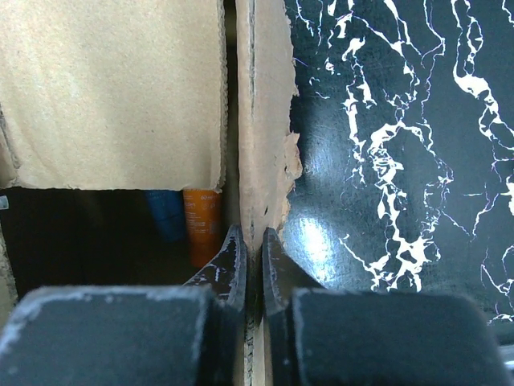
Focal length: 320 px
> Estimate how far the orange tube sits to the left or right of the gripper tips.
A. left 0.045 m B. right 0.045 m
A
